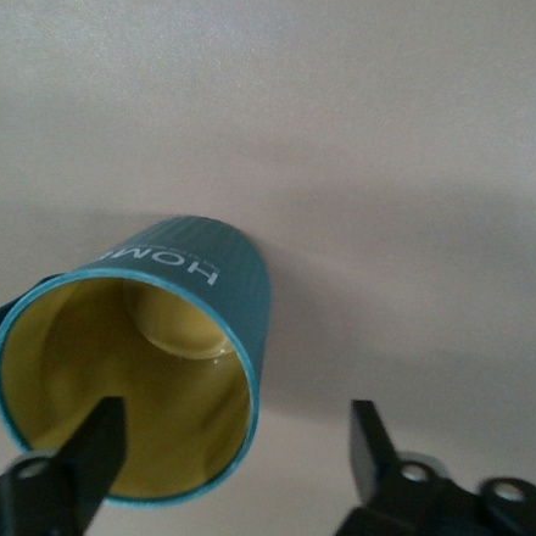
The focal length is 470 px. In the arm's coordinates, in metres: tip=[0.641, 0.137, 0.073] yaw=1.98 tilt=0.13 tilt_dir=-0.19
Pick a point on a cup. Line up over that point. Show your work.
Cup: at (160, 323)
Going straight down, the gripper lands at: (241, 417)
Offset right in the picture ≈ -0.050 m
Offset up in the picture ≈ 0.004 m
Picture right, in the arm's axes = (cos(yaw), sin(yaw)) = (cos(1.98), sin(1.98)) = (-0.398, 0.917)
Picture up, in the arm's axes = (-sin(yaw), cos(yaw)) = (-0.917, -0.398)
Move = offset right * picture right + offset up * picture up = -0.050 * (-0.398, 0.917) + 0.004 * (-0.917, -0.398) = (0.016, -0.047) m
New position = tip + move = (0.641, 0.137) + (0.016, -0.047) = (0.657, 0.090) m
Distance to move = sqrt(0.016^2 + (-0.047)^2) = 0.050 m
Lined up to begin with (within 0.02 m)? 0.050 >= 0.02, so no
